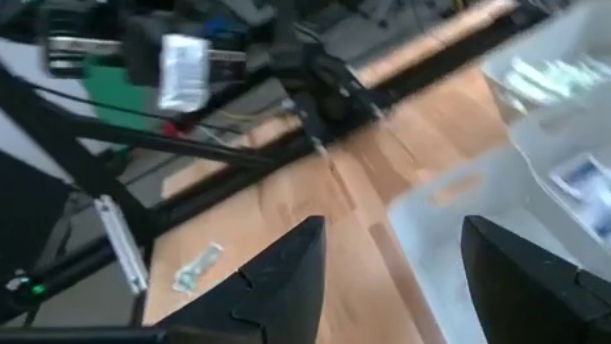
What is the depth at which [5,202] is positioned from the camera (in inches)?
111.36

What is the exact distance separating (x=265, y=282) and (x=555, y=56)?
583 mm

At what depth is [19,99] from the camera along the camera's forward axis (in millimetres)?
577

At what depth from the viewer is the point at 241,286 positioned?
7.1cm

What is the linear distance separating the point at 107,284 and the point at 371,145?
458mm

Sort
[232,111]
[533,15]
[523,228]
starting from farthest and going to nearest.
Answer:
[232,111] > [533,15] > [523,228]

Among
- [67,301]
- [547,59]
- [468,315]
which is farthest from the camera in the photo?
[67,301]

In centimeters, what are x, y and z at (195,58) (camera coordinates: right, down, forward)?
(-8.9, -9.4, 36.2)

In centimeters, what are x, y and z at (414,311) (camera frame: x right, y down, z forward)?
(10.4, 13.3, 40.0)

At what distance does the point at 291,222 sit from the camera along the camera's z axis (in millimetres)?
592

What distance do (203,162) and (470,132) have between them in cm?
51.6

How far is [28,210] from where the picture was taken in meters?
2.94

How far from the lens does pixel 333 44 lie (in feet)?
11.10

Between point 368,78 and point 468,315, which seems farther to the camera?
point 368,78

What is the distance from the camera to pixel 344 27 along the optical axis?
138.55 inches

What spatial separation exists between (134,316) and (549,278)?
622 mm

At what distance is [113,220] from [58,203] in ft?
9.40

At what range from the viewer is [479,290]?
9.0 cm

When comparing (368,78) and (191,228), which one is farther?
(368,78)

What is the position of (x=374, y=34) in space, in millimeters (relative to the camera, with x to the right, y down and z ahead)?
(522, -1028, 3127)

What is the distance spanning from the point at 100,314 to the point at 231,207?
0.23m

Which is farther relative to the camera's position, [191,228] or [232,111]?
[232,111]

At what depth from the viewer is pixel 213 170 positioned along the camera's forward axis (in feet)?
2.65
